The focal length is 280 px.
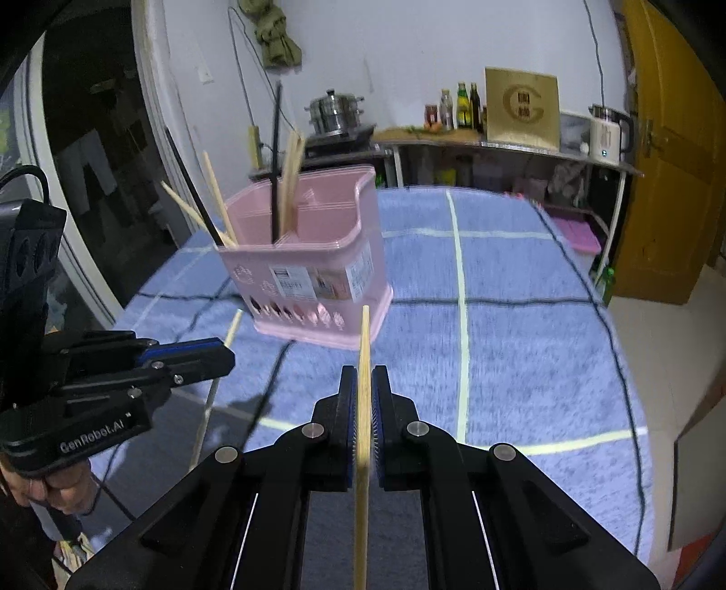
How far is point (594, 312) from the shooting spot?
22.3 cm

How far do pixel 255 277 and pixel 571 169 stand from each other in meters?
1.436

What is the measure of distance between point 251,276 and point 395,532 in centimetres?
24.2

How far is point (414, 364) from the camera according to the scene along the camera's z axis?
23.3 cm

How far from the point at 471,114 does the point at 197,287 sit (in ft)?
4.639

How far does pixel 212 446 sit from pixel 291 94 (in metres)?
1.830

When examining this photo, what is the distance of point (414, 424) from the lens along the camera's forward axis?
80mm

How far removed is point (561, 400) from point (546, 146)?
1065 millimetres

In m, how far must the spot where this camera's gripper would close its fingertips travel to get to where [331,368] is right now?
0.123

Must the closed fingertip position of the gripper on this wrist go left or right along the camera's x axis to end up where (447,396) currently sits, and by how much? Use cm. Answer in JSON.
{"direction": "right", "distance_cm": 6.7}

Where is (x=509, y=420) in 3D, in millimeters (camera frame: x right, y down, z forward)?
(112, 87, 176)

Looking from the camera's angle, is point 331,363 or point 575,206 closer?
point 331,363

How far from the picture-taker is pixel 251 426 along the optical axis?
0.698ft

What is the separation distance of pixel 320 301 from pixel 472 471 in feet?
0.635

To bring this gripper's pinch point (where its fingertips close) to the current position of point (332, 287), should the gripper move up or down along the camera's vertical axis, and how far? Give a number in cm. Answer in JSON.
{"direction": "up", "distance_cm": 5.0}

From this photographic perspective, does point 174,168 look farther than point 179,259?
Yes

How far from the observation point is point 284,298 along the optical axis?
0.253 metres

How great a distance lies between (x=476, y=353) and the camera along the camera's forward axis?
22.9cm

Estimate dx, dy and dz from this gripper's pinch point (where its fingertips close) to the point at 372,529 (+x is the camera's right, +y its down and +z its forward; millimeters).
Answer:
(6, 110, 10)

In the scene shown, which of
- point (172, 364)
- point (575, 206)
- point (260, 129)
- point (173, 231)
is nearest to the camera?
point (172, 364)

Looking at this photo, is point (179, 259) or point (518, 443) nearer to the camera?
point (518, 443)

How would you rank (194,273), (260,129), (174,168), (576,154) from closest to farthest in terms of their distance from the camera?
(194,273), (576,154), (174,168), (260,129)

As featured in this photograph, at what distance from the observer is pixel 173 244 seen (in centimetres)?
255.5

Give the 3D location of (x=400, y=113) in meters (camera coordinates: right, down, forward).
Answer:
(0.212, -1.039, 1.252)

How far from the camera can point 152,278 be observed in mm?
482

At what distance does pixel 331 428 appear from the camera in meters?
0.081

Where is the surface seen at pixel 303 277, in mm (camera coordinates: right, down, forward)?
(-47, -22, 224)
